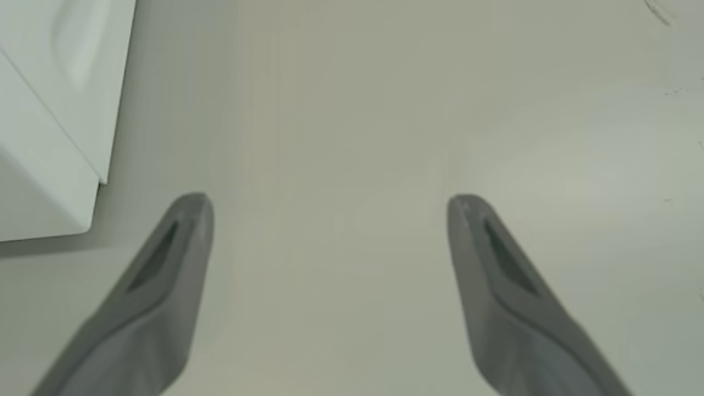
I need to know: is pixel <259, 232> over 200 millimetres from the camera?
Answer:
Yes.
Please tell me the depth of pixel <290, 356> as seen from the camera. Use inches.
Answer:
16
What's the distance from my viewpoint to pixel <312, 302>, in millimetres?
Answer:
421
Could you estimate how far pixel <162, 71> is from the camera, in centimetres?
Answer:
56
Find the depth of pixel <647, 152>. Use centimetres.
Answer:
47
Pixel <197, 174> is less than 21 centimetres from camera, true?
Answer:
No.
